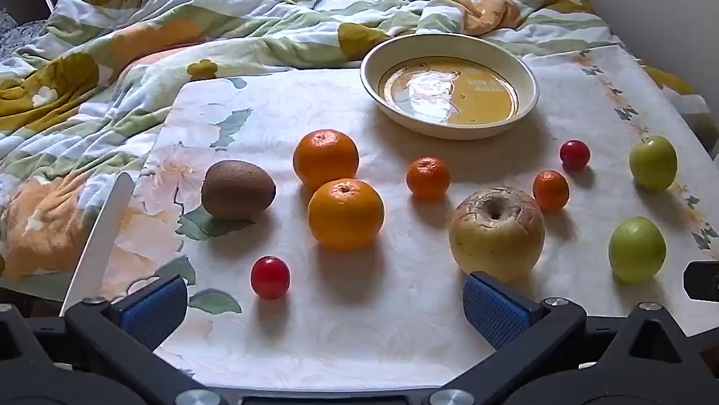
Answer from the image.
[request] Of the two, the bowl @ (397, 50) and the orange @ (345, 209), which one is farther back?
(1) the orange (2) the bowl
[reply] 2
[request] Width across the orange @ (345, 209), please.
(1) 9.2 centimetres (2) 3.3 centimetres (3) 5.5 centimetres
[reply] 3
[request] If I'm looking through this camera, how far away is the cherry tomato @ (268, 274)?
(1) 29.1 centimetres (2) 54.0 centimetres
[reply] 1
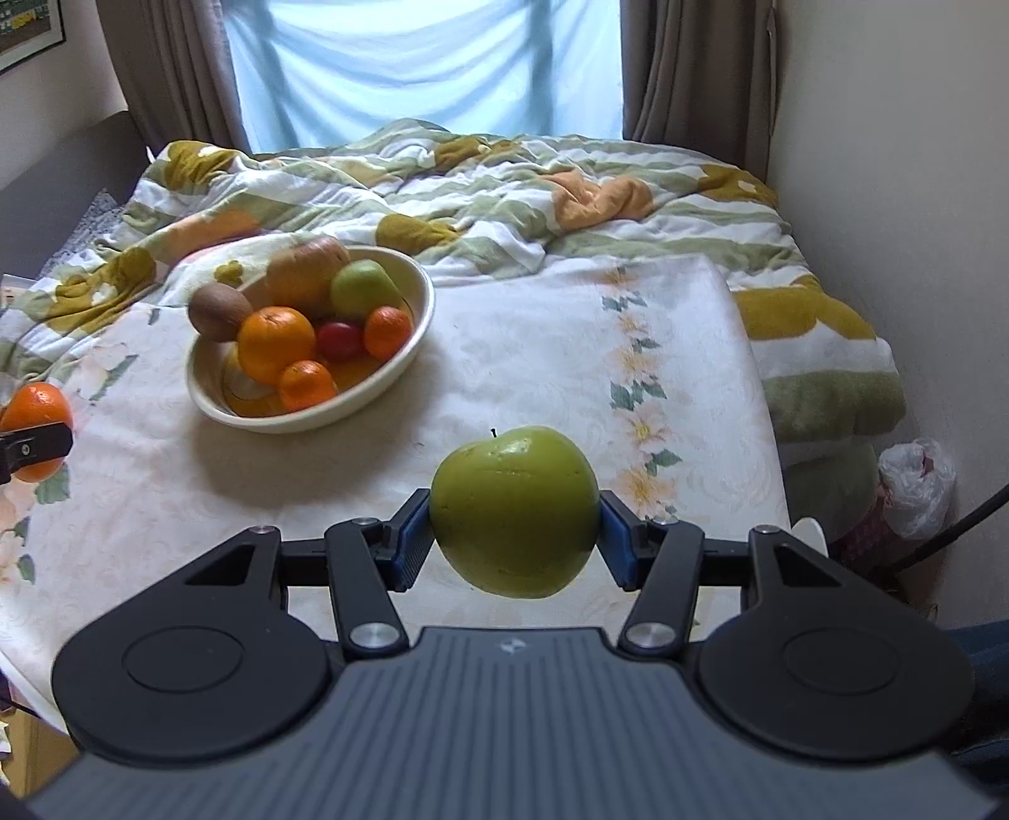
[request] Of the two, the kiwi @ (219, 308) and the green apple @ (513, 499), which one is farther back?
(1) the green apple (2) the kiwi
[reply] 2
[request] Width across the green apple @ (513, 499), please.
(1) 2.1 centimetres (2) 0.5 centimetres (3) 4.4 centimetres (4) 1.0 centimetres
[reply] 3
